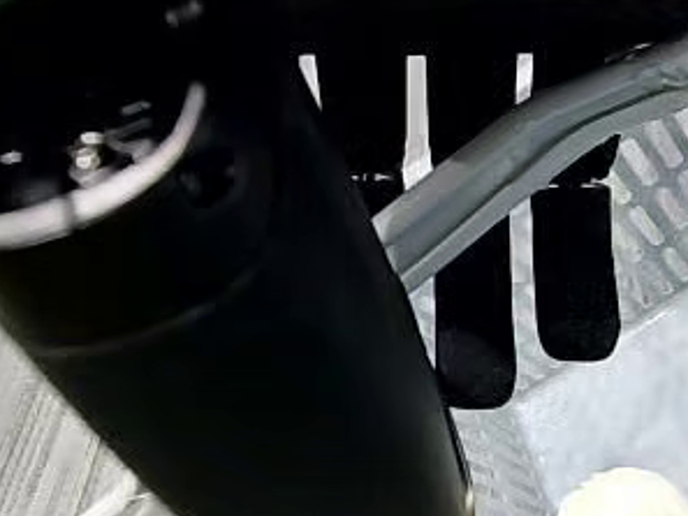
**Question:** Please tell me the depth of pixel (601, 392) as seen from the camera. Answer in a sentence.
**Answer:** By my estimate, pixel (601, 392) is 16.3 inches from the camera.

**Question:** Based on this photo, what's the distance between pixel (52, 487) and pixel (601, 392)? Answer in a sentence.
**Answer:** The 3D distance between pixel (52, 487) and pixel (601, 392) comes to 34.3 inches.

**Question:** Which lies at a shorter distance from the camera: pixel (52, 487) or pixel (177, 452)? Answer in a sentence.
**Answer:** Of the two, pixel (52, 487) and pixel (177, 452), the one nearest the camera is pixel (177, 452).

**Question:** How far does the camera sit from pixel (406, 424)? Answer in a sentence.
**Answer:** Pixel (406, 424) appears at a camera distance of 2.9 inches.

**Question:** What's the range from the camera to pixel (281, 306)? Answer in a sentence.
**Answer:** The z-distance from the camera to pixel (281, 306) is 2.4 inches.

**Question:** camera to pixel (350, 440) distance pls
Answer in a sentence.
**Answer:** The depth of pixel (350, 440) is 2.7 inches.

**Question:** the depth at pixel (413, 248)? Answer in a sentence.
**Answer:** Measured from the camera, pixel (413, 248) is 3.9 inches away.

